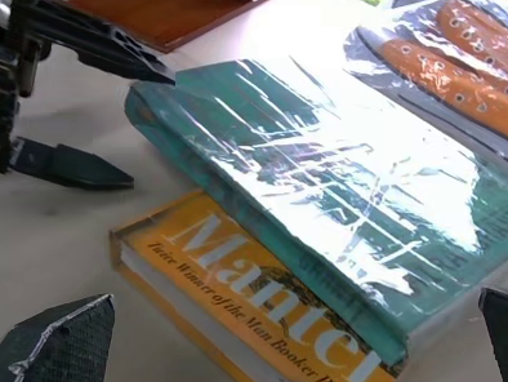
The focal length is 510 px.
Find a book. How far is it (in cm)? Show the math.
Pixel: (227, 293)
Endpoints: (214, 359), (290, 272)
Span in the image = sqrt((290 - 214)**2 + (359 - 272)**2) = 116 px
True span ~ 5.8 cm
Depth = focal length * true span / span in the image = 510 * 5.8 / 116 = 25.5 cm
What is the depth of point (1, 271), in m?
0.25
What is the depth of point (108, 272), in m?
0.26
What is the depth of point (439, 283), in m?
0.24
